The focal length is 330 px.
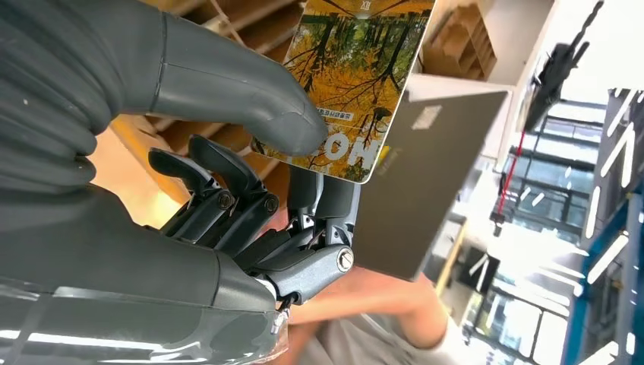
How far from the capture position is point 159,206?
0.335m

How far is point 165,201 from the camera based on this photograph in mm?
338

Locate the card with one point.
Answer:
(357, 76)
